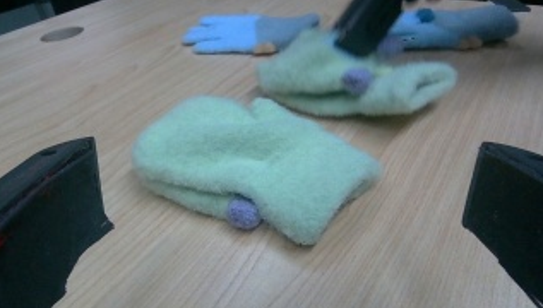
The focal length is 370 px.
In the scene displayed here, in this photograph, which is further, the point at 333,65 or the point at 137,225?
the point at 333,65

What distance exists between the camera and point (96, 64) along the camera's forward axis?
0.333 m

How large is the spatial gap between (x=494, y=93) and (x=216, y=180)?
0.190 metres

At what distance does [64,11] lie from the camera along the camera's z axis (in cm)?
145.8

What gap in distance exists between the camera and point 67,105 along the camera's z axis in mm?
272

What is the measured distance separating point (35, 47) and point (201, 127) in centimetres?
31.7

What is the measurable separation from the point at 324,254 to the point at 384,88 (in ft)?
0.345

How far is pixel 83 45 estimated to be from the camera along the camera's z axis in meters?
0.376

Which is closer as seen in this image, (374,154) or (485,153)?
(485,153)

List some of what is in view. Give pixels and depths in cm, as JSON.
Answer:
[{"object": "blue glove", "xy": [237, 29], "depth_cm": 34.7}]

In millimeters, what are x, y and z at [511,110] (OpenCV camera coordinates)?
(142, -26, 227)

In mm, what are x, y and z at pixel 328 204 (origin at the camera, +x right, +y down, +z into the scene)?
(23, 20, 153)

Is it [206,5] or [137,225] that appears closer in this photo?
[137,225]

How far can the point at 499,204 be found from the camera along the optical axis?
8.6 cm

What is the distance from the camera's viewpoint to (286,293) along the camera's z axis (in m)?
0.142

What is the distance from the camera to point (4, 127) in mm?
253

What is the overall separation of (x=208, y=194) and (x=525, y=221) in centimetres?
12.5

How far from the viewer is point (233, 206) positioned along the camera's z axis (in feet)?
0.536
